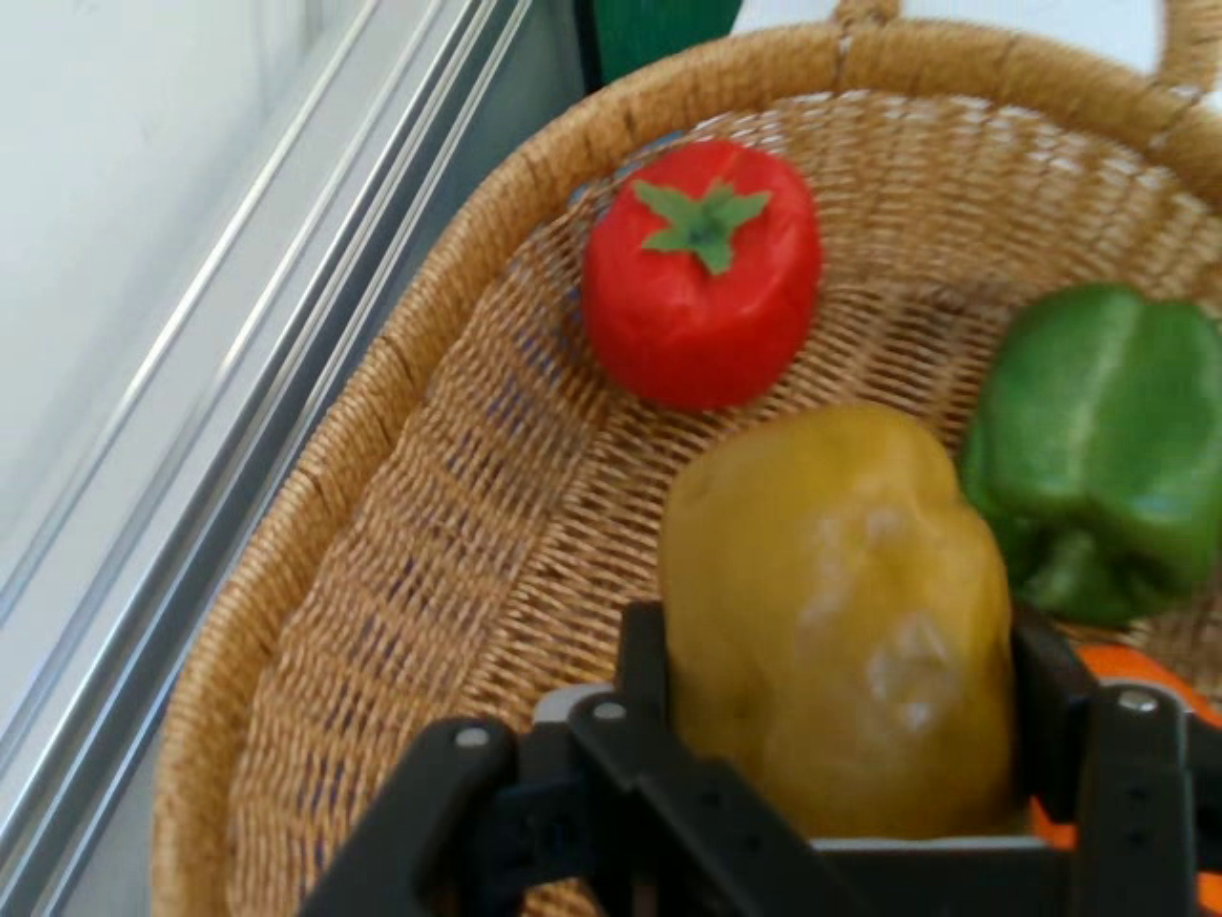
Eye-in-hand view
**In centimeters, what is the displacement from the camera's optical center to the green pepper? Use the axes x right, y down, z forward.**
(11.8, -0.1, 28.0)

**What would the coordinates of the potato be in the camera's reference frame (x right, y down, z forward), in centimeters?**
(2.9, 2.0, 14.9)

